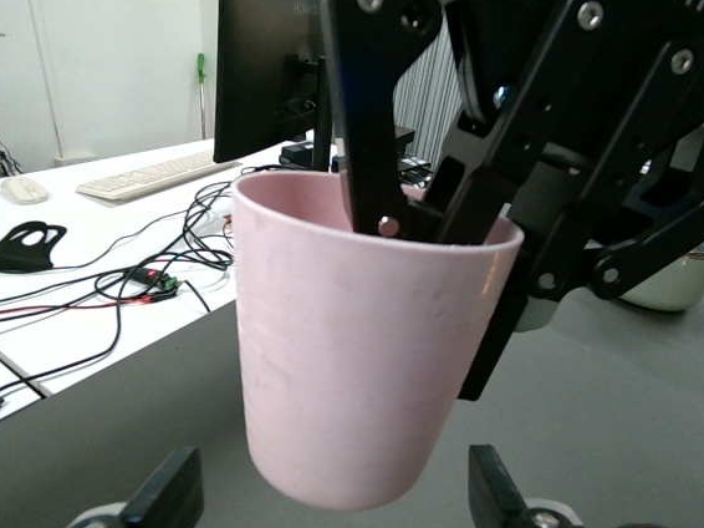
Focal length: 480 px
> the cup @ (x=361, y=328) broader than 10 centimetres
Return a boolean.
False
